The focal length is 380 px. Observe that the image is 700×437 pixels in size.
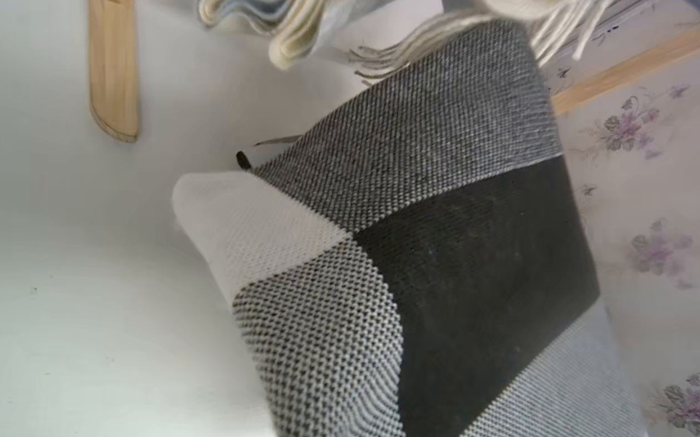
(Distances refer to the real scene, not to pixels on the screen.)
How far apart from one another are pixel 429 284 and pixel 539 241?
0.300 feet

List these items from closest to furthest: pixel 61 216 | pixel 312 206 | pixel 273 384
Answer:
pixel 273 384, pixel 312 206, pixel 61 216

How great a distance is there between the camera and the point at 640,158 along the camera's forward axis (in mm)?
703

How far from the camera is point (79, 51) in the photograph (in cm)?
27.0

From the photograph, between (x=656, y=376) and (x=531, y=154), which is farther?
(x=656, y=376)

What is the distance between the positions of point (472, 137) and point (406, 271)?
79 mm

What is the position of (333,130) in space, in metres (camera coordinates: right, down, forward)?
(-0.008, -0.034, 0.163)

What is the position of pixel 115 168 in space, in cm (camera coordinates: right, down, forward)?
(-16.5, -3.2, 25.9)

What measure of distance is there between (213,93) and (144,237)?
13.6 centimetres

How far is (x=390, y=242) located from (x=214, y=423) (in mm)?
214

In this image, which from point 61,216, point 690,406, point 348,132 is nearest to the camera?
point 348,132

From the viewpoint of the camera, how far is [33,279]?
21.2 centimetres

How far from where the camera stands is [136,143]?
27.7 cm

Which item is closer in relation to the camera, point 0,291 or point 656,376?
point 0,291

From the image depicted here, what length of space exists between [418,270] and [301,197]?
0.049m

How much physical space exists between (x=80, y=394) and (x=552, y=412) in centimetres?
26.1

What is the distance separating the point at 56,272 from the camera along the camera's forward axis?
8.66 inches

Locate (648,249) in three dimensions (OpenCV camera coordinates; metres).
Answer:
(0.508, 0.053, 0.673)

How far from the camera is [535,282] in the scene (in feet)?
0.593

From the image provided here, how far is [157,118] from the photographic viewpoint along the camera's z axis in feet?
0.962

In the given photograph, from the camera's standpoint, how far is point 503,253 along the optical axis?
6.52 inches

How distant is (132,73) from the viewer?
10.99 inches
